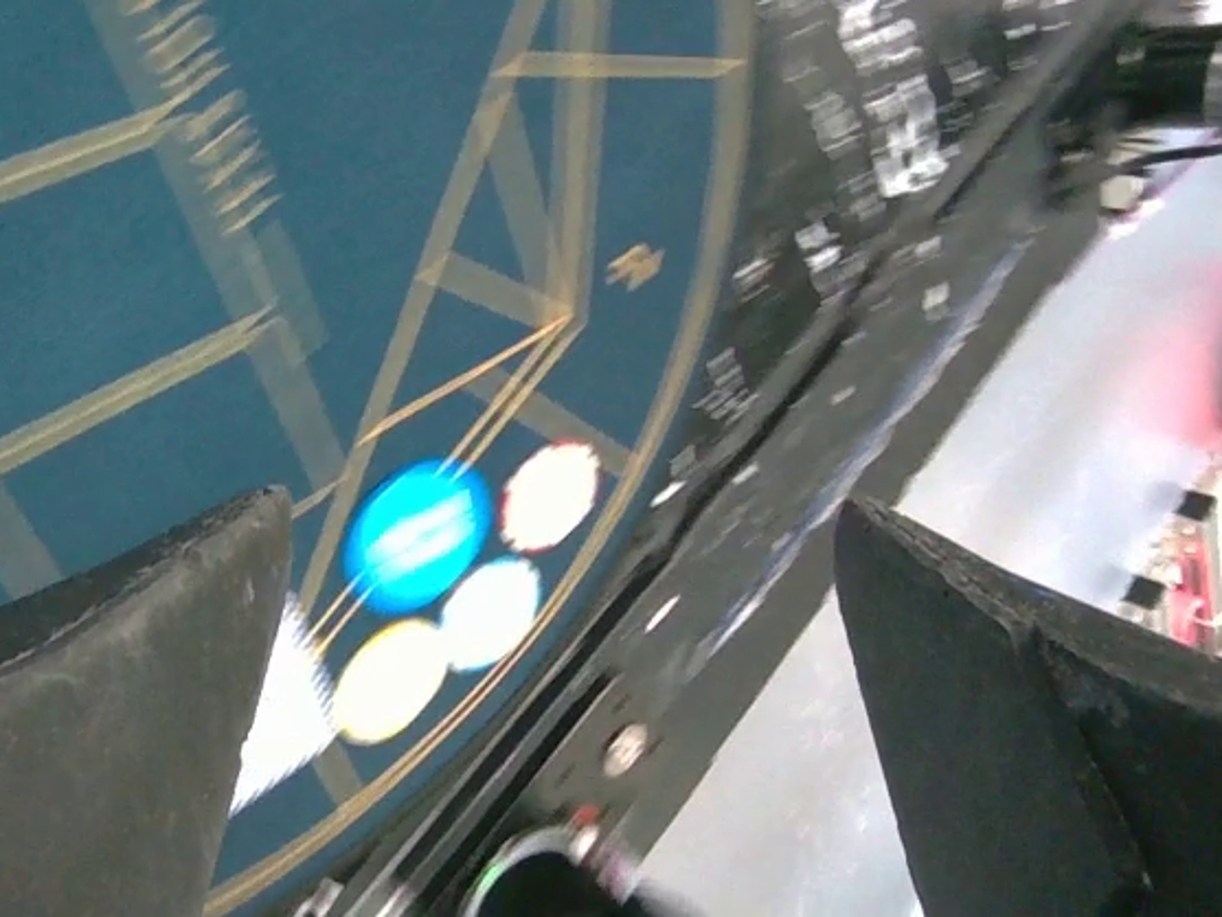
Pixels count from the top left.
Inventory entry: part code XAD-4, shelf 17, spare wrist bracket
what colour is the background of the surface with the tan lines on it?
dark blue

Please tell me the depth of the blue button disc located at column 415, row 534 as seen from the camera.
The distance between the lens and the blue button disc located at column 415, row 534 is 33.5 centimetres.

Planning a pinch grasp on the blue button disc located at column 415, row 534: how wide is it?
Side to side, the width of the blue button disc located at column 415, row 534 is about 6.1 centimetres.

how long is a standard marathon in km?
about 42.2 km

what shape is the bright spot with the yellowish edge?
round, slightly oval

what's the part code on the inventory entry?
XAD-4

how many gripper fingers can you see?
two

